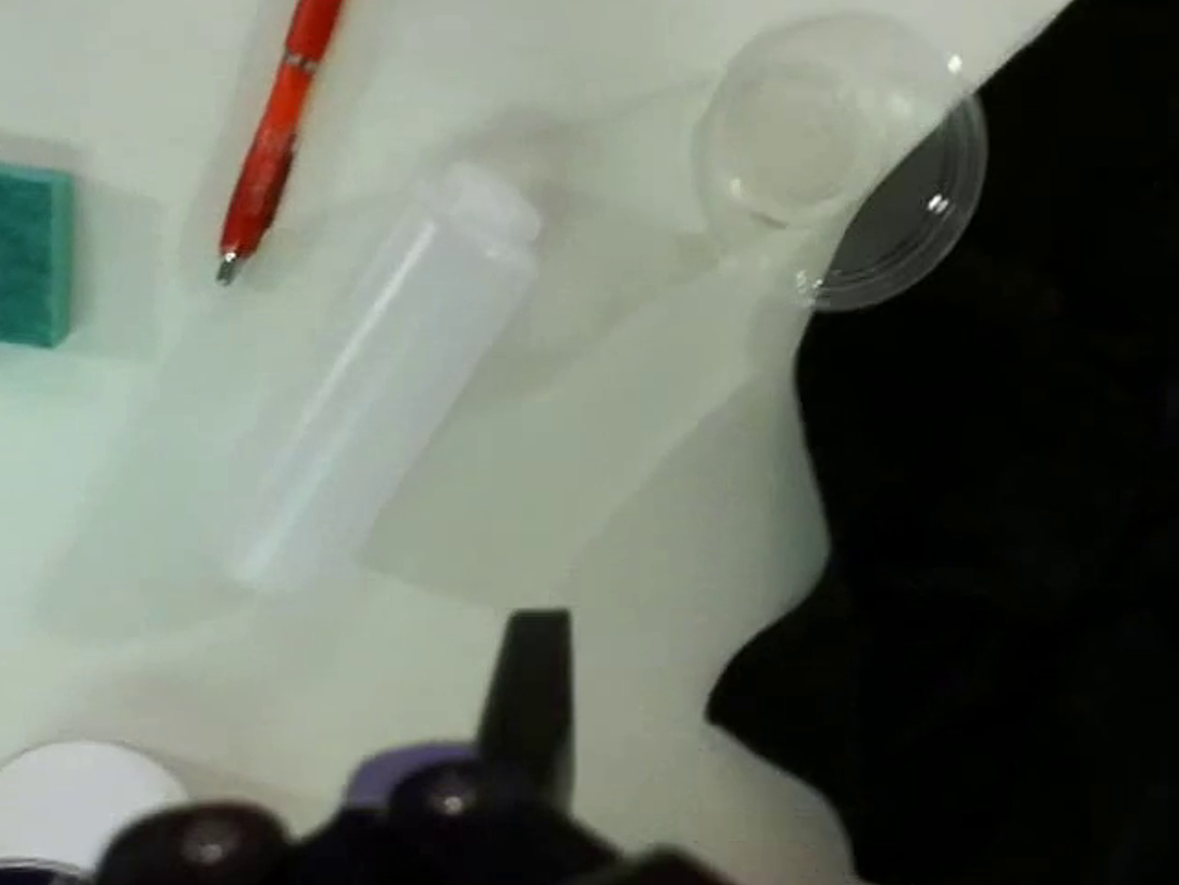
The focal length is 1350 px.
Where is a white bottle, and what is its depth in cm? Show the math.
Position in the image: (329, 452)
Endpoints: (243, 582), (508, 183)
Size in the image = sqrt((508 - 243)^2 + (582 - 183)^2) = 479 px
Real size: about 18.1 cm
Distance = focal length * real size / size in the image = 1350 * 18.1 / 479 = 51.0 cm
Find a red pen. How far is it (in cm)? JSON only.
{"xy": [265, 171], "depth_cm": 46.8}
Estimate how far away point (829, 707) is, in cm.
55.7
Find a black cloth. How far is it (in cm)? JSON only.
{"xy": [1130, 474], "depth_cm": 51.1}
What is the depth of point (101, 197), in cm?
47.4
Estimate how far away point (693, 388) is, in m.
0.54
